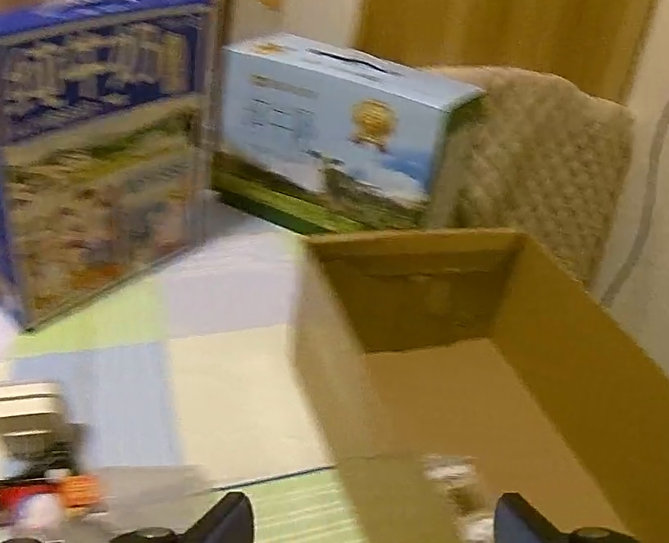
Find which of pixel column 419, row 391 and pixel column 361, row 12 lies farther from the camera.

pixel column 361, row 12

When you look at this picture and think about how far things are from the camera, which would you say is nearer, pixel column 143, row 110 or pixel column 600, row 265?

pixel column 143, row 110

Under 40 inches from the camera, pixel column 80, row 123? Reply YES or NO.

YES

In this picture, how far from the camera is pixel column 38, row 246 in inches?

19.7

Quick one: depth of pixel column 266, row 474 in inches?

17.4

How far is pixel column 600, row 265 located from pixel column 266, row 474 in inches?

32.1

What's the length of the vector from pixel column 143, row 110 to pixel column 361, row 12 in inches?

13.5

